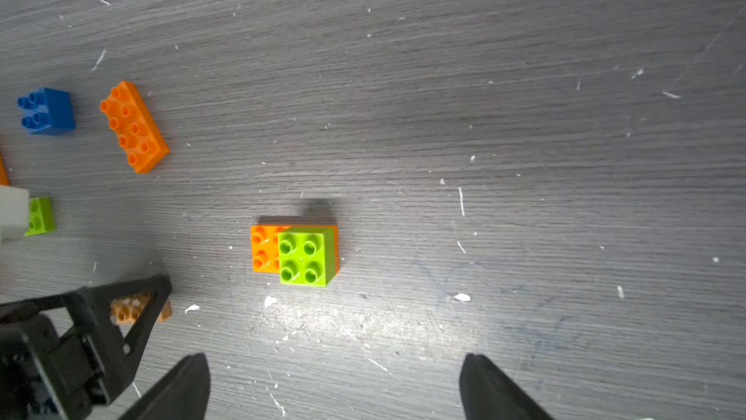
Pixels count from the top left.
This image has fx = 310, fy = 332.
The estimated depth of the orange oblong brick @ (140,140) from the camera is 24.9 centimeters.
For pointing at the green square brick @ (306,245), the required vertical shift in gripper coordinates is down.
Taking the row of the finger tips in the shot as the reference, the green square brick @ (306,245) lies above it.
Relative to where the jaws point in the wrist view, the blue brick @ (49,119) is 2.3 centimeters up.
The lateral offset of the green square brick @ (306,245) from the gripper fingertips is 2.5 centimeters left.
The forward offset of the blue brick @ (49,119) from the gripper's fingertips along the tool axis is 19.5 centimeters.
